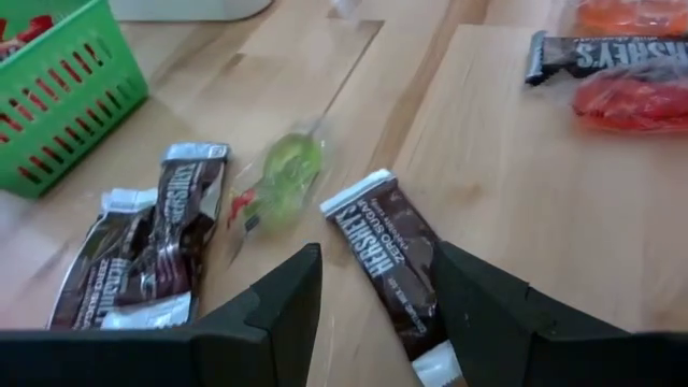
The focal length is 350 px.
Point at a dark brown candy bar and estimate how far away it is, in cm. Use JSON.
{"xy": [166, 269], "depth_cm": 12.4}
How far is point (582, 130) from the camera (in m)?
0.137
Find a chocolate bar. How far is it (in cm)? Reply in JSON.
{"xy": [390, 235], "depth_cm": 11.9}
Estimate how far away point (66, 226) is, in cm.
16.5
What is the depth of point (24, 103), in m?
0.157
